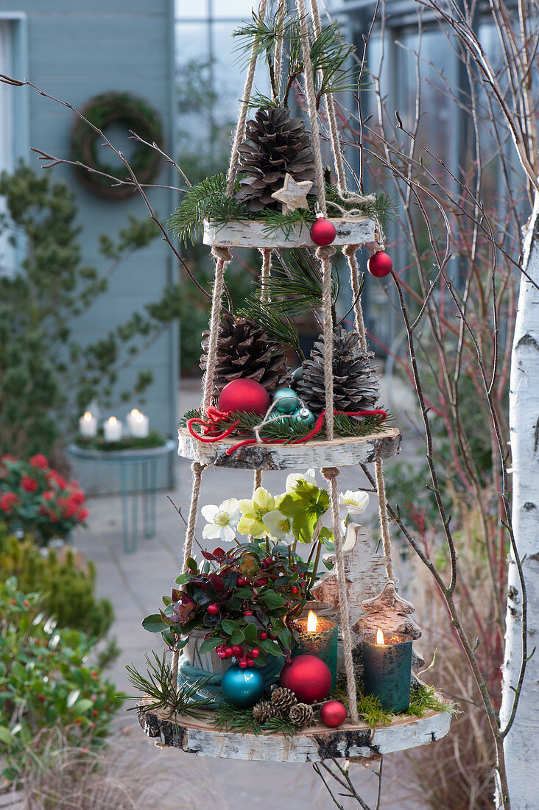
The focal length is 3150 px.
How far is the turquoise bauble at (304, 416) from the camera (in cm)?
383.1
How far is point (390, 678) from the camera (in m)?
3.843
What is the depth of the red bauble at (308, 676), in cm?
381.2
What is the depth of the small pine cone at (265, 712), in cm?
377.9
